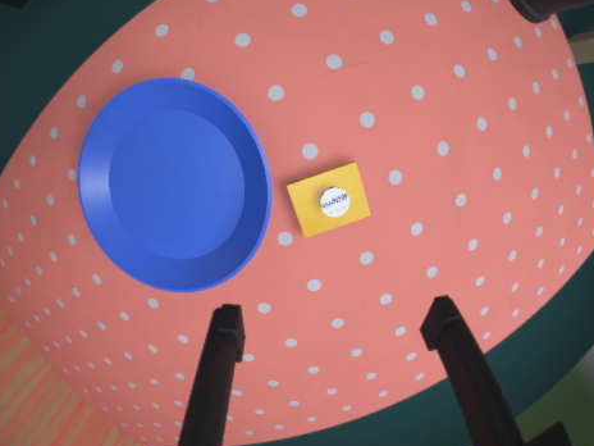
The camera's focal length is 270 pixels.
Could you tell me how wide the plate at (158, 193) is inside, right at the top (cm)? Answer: 19.0 centimetres
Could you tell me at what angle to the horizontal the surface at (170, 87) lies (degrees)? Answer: 46°
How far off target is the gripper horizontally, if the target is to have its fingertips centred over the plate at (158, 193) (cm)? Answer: 14.0 centimetres
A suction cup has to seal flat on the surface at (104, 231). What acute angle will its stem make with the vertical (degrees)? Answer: 46°
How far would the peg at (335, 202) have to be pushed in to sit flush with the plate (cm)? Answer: 0.6 centimetres
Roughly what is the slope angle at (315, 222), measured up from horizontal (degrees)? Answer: 0°
